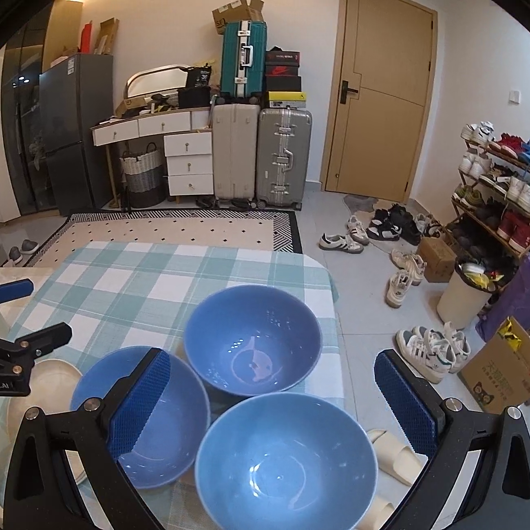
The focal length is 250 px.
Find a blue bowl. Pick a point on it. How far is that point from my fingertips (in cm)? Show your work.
Where the fingertips would meet: pixel (275, 350), depth: about 12.9 cm
Blue bowl: pixel (250, 339), depth: about 35.4 cm
Ahead = object depth - fingertip depth = 35.4 - 12.9 = 22.5 cm
Right of the fingertips: about -3.4 cm
Down from the fingertips: about 4.7 cm
Straight-line distance = sqrt(ahead^2 + right^2 + down^2) = sqrt(22.5^2 + (-3.4)^2 + 4.7^2) = 23.2 cm
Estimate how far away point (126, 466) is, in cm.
18.3
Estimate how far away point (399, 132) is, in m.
1.718
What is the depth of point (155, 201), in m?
1.724
